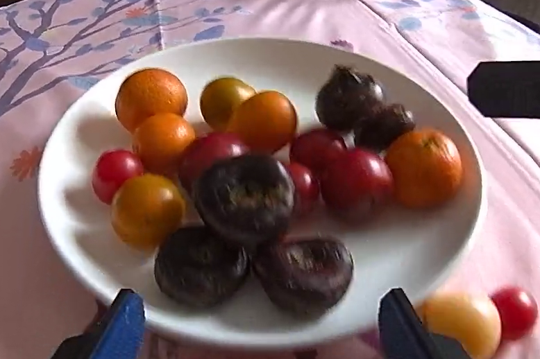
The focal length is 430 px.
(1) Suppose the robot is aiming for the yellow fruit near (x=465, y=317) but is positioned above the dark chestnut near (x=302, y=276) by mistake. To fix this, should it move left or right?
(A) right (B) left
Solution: A
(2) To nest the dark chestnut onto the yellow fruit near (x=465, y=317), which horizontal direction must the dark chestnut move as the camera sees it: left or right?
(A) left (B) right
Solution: B
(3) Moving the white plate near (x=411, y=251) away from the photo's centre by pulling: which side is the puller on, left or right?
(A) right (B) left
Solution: A
